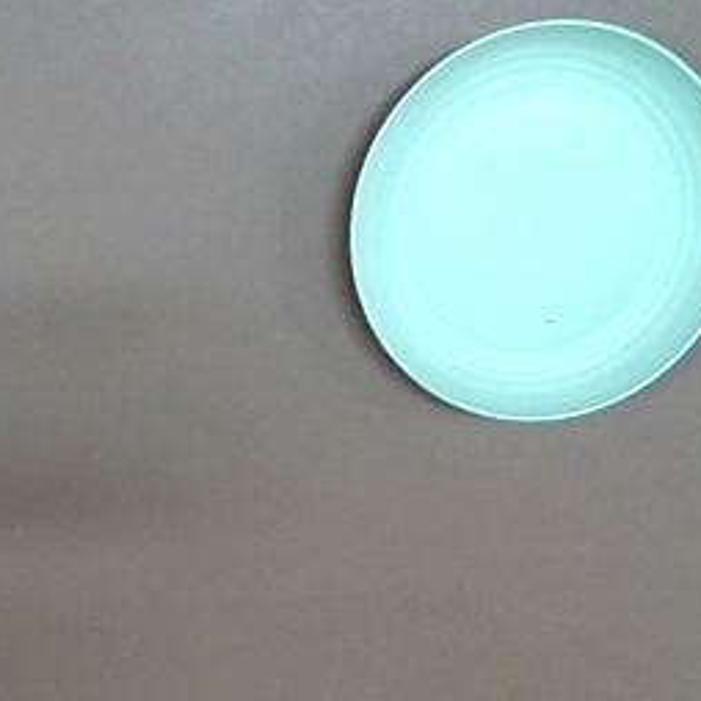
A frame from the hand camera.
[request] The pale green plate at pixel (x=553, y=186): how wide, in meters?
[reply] 0.226 m
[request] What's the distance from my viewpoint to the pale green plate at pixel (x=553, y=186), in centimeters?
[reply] 61.6 cm
